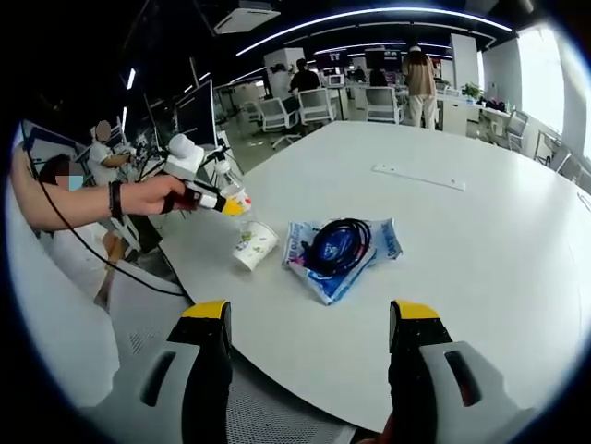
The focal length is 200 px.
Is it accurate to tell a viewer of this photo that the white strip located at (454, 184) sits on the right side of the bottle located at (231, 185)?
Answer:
yes
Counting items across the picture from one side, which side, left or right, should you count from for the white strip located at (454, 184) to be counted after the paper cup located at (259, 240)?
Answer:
left
